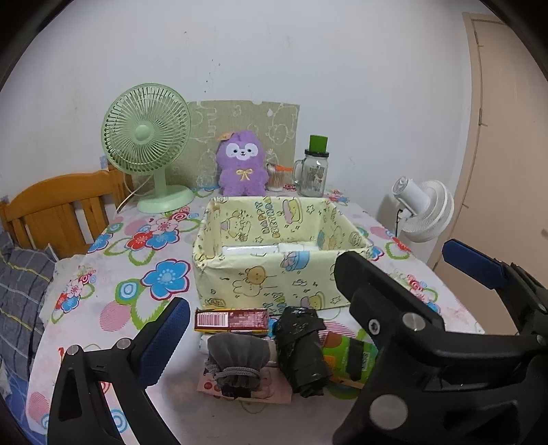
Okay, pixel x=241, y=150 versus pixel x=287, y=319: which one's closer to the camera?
Going with pixel x=287, y=319.
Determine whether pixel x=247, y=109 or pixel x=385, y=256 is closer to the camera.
Pixel x=385, y=256 is closest.
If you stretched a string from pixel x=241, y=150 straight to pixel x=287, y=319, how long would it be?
They're about 47.9 cm apart.
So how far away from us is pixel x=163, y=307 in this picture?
Pixel x=163, y=307 sits about 24.0 cm away.
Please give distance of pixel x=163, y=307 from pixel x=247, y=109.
~58.9 cm
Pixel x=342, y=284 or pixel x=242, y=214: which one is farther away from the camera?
Pixel x=242, y=214 is further.
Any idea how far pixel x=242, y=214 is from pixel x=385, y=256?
That's roughly 28.5 cm.
